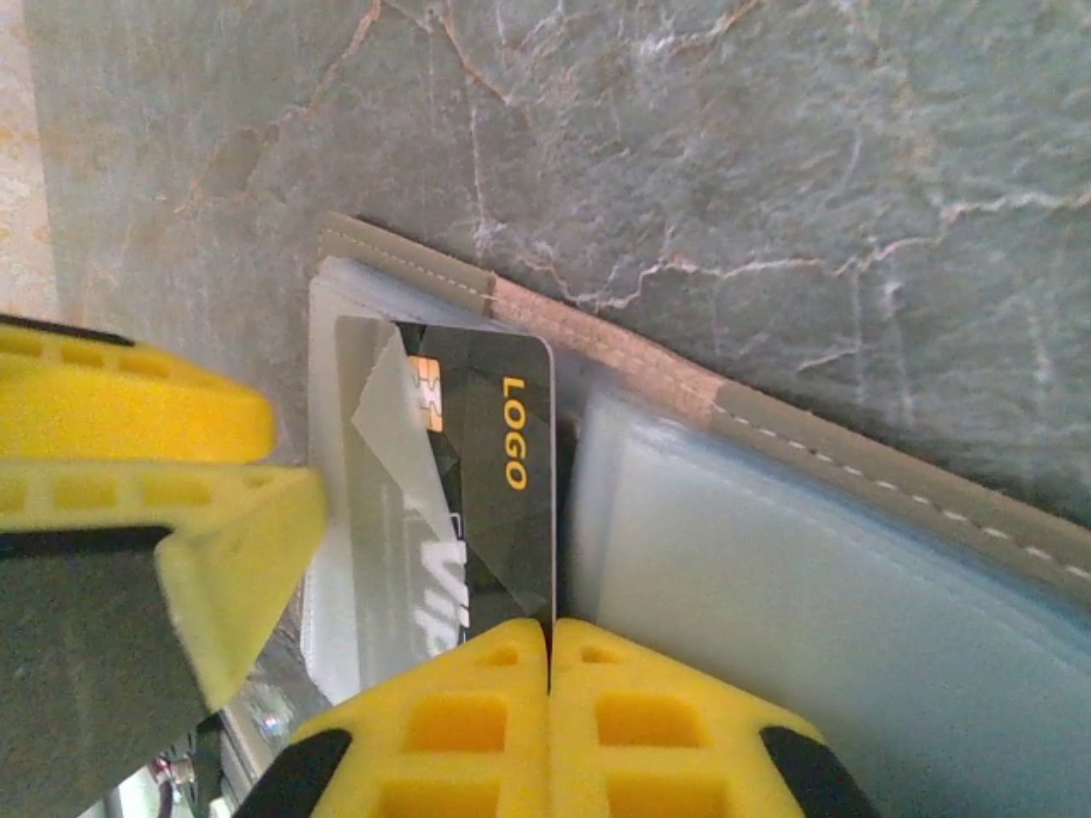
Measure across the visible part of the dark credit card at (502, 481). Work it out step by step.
True span ≈ 4.0 cm
Opposite edges: (471, 330), (530, 615)
Apparent span = √((530 - 471)² + (615 - 330)²) = 291 px
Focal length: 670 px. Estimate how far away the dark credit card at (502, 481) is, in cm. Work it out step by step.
Distance from the camera = focal length · true span / apparent span = 670 · 4.0 / 291 = 9.2 cm
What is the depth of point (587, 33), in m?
0.085
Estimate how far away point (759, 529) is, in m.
0.070
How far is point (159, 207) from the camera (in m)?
0.245
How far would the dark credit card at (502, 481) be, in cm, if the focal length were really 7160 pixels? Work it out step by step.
Distance from the camera = focal length · true span / apparent span = 7160 · 4.0 / 291 = 98.4 cm
